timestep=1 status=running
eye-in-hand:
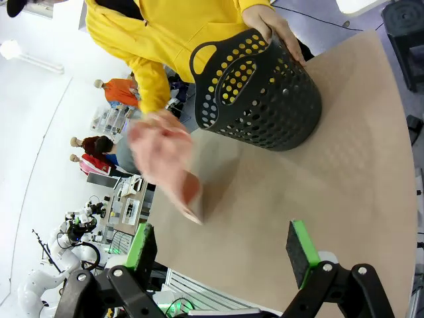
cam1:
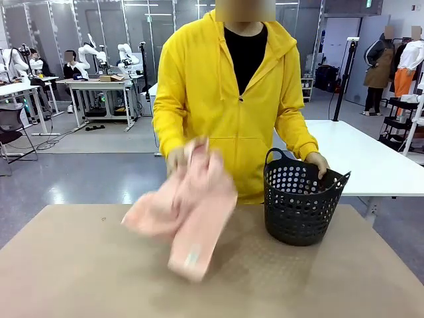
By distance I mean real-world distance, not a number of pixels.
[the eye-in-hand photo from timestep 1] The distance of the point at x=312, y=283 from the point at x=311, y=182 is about 398 mm.
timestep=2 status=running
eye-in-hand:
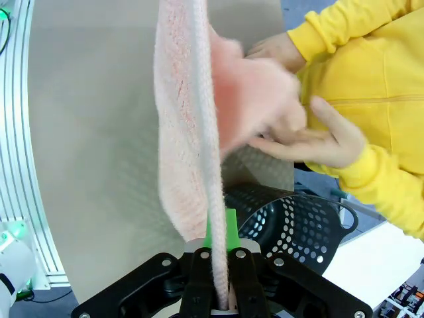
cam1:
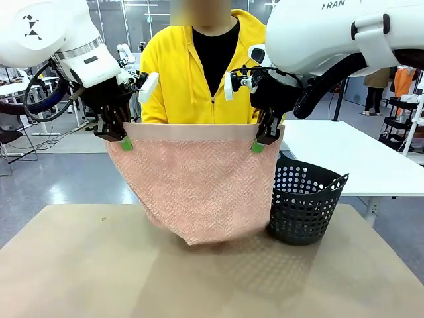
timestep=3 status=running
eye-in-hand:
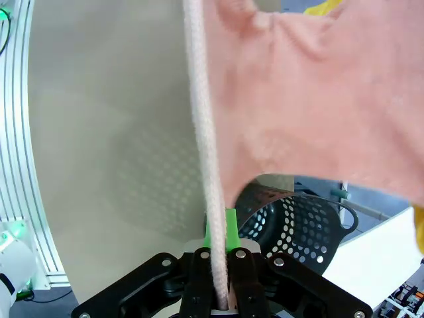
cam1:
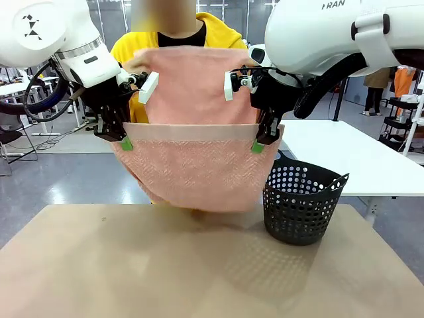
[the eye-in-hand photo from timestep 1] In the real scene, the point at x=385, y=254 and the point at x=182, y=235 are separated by 684 mm, point to point.
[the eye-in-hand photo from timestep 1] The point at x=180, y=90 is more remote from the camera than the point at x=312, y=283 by 4066 mm.
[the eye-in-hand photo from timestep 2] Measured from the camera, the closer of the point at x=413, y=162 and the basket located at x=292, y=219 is the point at x=413, y=162.
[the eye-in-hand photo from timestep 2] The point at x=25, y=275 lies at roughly 487 mm from the camera.
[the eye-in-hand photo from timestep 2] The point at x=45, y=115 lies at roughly 397 mm from the camera.
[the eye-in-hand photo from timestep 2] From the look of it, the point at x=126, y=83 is 439 mm from the camera.
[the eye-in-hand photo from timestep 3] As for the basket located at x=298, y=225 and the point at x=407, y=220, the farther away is the point at x=407, y=220.
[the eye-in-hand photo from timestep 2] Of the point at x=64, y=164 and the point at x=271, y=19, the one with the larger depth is the point at x=271, y=19.
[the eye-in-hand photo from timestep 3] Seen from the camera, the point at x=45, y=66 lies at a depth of 379 mm.
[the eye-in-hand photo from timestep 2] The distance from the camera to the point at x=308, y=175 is 1720 mm.
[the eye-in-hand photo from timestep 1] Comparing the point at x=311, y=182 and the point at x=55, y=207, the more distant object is the point at x=55, y=207.
